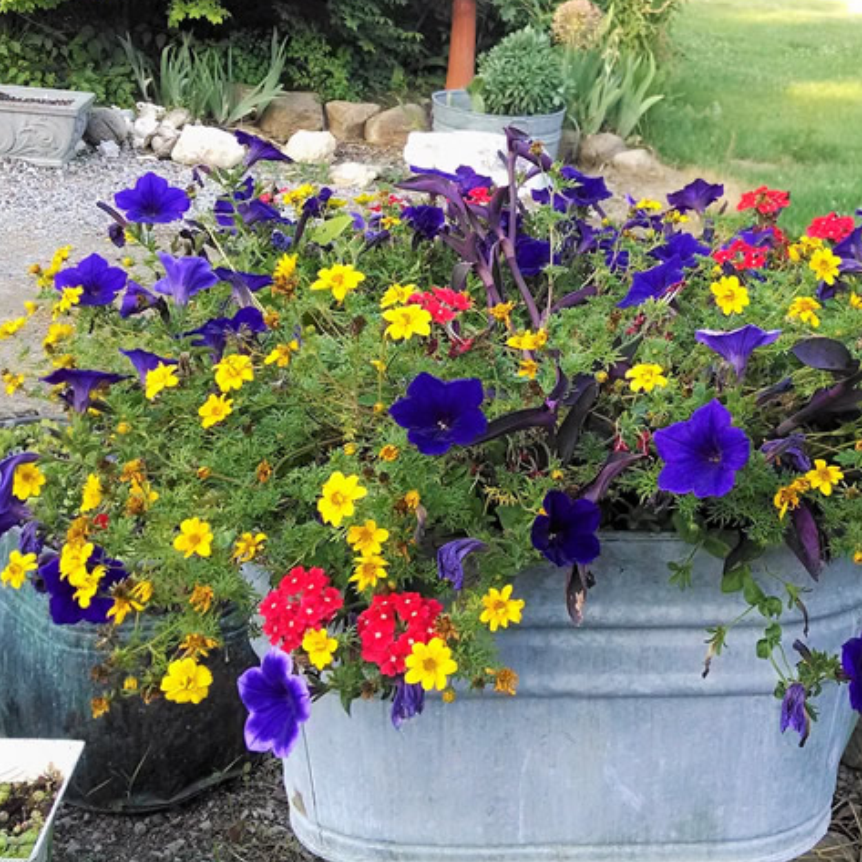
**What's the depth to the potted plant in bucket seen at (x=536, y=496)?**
Maybe 181 centimeters.

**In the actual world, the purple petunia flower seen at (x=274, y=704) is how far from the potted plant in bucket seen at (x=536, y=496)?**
Straight line: 31 centimeters.

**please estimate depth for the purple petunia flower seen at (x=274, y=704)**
180 centimeters, roughly.

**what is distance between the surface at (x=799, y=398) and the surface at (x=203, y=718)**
Looks like 87 centimeters.

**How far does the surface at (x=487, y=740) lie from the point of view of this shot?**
Somewhere near 187 centimeters.

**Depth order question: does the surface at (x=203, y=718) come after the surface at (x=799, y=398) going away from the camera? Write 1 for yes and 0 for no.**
1

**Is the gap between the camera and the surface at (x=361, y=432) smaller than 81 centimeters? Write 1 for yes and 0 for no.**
0

